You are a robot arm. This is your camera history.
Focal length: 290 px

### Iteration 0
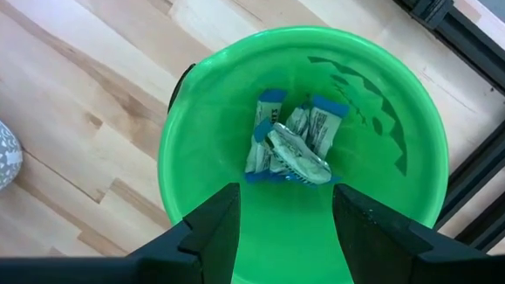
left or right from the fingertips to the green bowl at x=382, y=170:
right
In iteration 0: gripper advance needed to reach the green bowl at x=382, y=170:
9.9cm

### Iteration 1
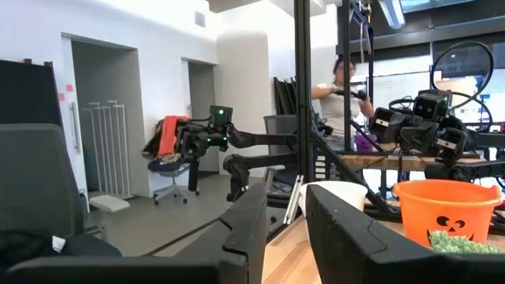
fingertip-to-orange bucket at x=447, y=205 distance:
44.1cm
